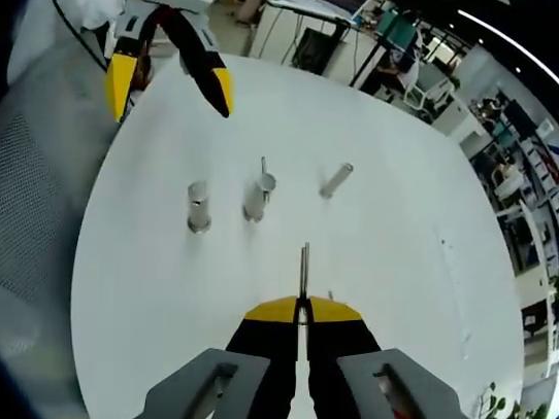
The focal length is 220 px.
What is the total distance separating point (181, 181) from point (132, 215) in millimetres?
73

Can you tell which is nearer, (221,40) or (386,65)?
(386,65)

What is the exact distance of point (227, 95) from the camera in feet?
0.585

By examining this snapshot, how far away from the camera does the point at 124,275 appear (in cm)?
17.2

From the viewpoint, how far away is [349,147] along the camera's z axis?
0.381 metres

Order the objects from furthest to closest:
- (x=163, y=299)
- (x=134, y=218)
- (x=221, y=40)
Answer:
(x=221, y=40) → (x=134, y=218) → (x=163, y=299)

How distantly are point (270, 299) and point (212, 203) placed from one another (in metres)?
0.124

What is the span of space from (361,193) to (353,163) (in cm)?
6.4

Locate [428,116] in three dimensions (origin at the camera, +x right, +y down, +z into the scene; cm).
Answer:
(232.4, -144.6, 260.0)

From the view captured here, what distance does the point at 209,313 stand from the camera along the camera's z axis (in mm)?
186

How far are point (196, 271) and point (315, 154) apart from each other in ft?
0.809

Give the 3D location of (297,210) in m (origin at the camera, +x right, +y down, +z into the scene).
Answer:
(0.023, 0.001, 0.276)

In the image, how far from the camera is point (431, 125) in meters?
2.585

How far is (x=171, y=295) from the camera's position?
0.182 m

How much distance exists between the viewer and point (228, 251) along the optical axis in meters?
0.223

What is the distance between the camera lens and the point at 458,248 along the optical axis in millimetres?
360

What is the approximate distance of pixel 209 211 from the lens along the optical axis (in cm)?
23.8

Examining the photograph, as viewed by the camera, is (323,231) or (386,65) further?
(386,65)

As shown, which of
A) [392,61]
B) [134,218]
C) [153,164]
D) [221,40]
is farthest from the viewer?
[221,40]

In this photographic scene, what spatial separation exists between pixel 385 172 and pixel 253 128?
0.855 ft

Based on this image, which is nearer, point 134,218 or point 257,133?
point 134,218

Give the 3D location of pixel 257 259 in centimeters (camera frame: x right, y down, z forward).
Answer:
(-2.4, 5.4, 22.8)

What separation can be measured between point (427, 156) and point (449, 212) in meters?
0.185
